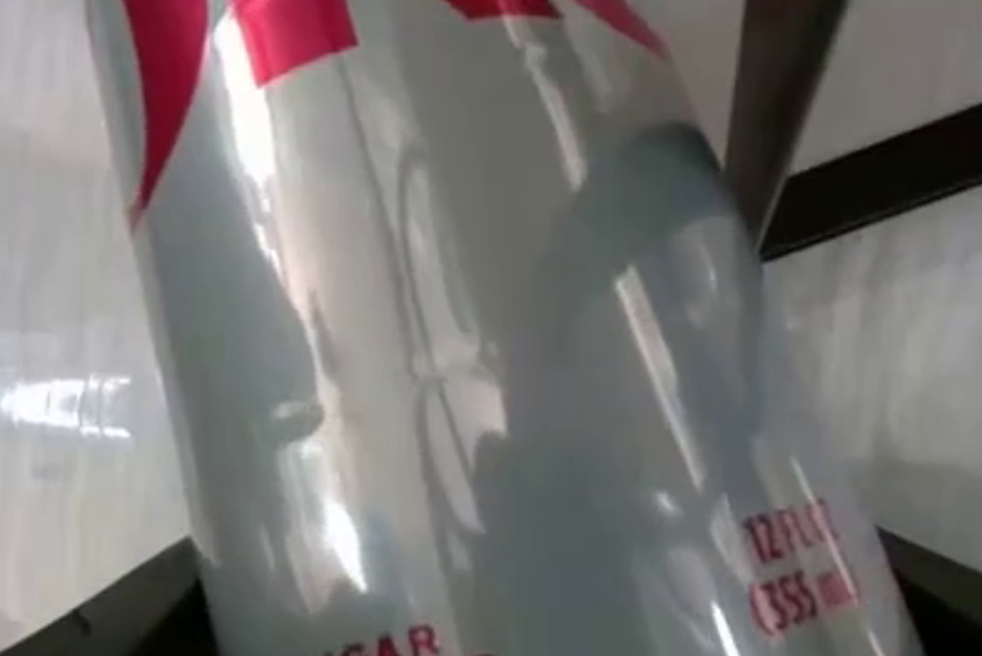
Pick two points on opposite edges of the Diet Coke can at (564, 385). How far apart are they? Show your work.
True size ≈ 5.3 cm
Endpoints: (184, 465), (779, 341)
Size in pixels = √((779 − 184)² + (465 − 341)²) = 608 px
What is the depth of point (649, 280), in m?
0.06
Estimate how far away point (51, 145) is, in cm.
16.0
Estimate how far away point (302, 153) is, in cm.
6.4
